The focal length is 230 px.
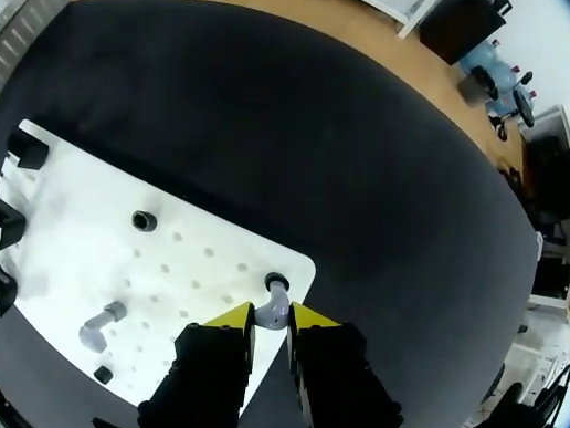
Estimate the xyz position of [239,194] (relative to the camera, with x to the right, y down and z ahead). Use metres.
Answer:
(-0.027, -0.012, 0.135)

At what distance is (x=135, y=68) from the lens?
0.424ft

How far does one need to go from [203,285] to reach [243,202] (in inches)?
2.09

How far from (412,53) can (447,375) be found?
1.720 metres

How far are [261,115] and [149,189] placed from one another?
0.083 metres

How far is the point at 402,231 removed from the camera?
15.0cm

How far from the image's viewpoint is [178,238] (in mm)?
121

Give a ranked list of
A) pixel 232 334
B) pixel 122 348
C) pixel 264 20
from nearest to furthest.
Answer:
pixel 232 334, pixel 122 348, pixel 264 20

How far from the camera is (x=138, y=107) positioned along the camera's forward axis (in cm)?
12.8

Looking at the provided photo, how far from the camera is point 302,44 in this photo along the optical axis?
0.152 metres

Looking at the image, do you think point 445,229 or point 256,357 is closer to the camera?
point 256,357

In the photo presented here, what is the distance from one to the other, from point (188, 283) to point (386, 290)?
5.02 inches

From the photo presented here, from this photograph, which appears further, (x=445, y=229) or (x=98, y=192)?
(x=445, y=229)

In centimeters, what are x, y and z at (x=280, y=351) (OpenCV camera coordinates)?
(-0.3, 8.6, 13.0)

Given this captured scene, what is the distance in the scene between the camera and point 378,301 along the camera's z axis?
0.470 feet

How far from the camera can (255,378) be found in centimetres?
12.1

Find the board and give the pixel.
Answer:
(76, 250)

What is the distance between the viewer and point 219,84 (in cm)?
13.9

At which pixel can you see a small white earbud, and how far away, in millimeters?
(271, 311), 92 millimeters
